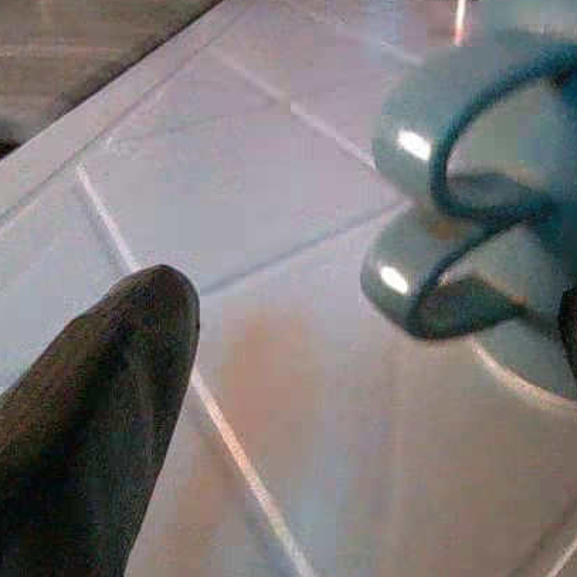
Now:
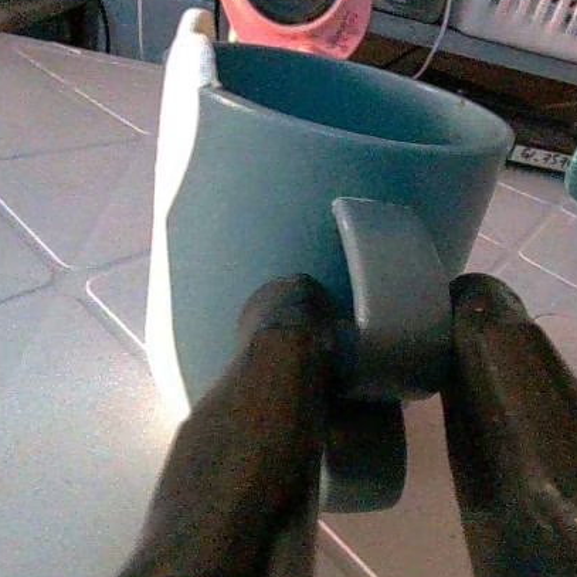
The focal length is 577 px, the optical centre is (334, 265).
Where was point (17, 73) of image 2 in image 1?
[285, 15]
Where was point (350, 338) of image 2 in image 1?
on the gripper
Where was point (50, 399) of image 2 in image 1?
hidden
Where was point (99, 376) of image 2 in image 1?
hidden
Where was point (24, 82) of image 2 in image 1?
[294, 23]
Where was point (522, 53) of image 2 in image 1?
out of view
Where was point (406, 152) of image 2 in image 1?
moved
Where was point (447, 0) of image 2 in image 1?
out of view
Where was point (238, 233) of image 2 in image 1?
out of view
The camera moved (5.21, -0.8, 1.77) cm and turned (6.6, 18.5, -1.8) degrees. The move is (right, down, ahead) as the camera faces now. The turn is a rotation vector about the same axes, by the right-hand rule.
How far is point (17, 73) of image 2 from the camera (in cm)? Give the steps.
In image 1: (285, 15)
Lens distortion: small
With the camera's turn undone = (285, 15) rotated by (-6.6, -18.5, 1.8) degrees = (99, 70)
Disparity in x = 99 − 17 = 82 px
Pixels from centre = 99 − 334 = -235 px
Depth = (focal length × move right − pixels from centre × move ahead) ÷ disparity = (577 × 5.21 − (-235) × 1.77) ÷ 82 = (3006.17 − (-415.95)) ÷ 82 = 3422.12 ÷ 82 = 41.7 cm
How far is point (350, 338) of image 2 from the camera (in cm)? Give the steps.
In image 1: it moves with the camera, so can't triangulate
Depth ≈ 8.1 cm
